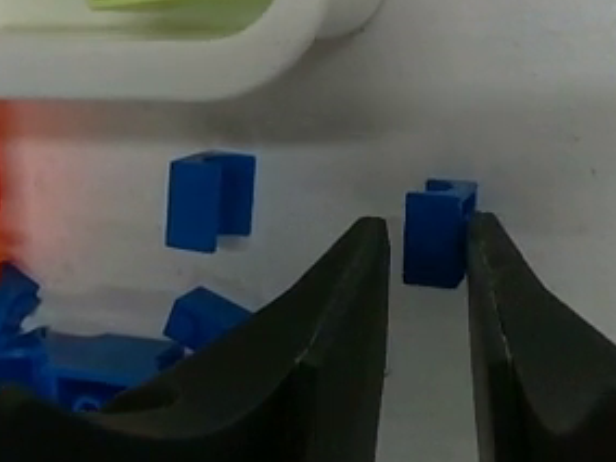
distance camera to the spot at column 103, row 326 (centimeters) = 19
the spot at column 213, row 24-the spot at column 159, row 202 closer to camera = spot at column 213, row 24
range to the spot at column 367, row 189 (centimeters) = 16
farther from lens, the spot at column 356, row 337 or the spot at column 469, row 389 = spot at column 469, row 389
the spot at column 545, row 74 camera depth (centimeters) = 14
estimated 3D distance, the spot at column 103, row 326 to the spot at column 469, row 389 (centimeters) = 8
